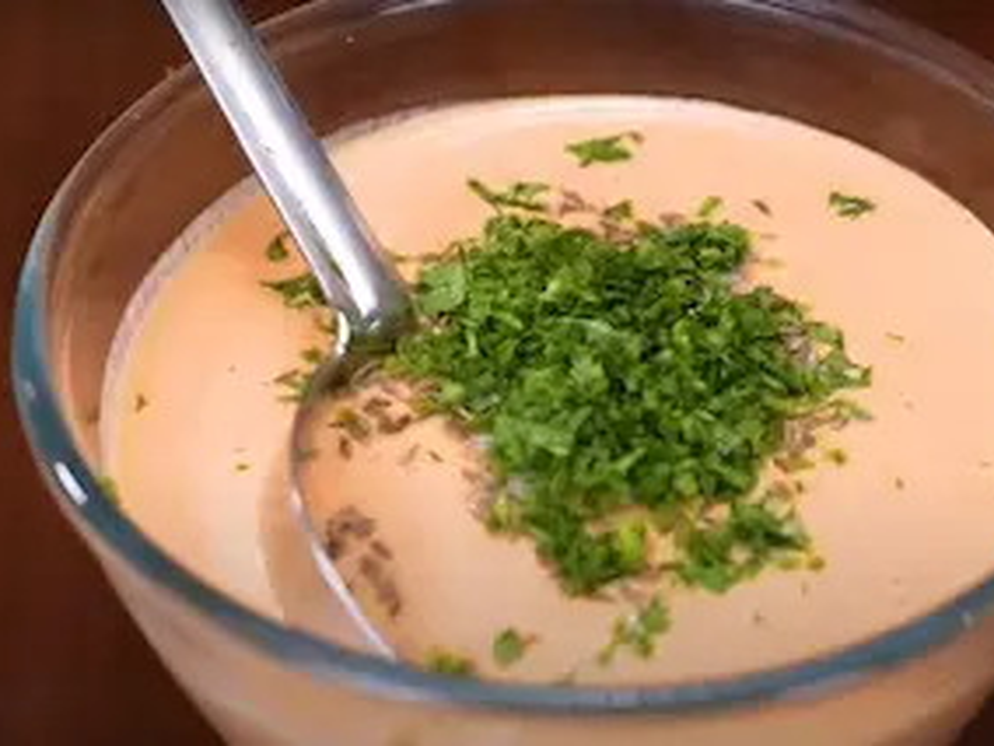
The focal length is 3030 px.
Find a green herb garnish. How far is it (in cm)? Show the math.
Position in the image: (624, 390)
Endpoints: (421, 278), (806, 541)
Apparent size = √((806 − 421)² + (541 − 278)²) = 466 px
Physical size ≈ 8.2 cm
Depth = focal length × physical size / apparent size = 3030 × 8.2 / 466 = 53.3 cm
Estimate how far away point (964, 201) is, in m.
0.603
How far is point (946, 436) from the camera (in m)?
0.543
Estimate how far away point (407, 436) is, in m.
0.534
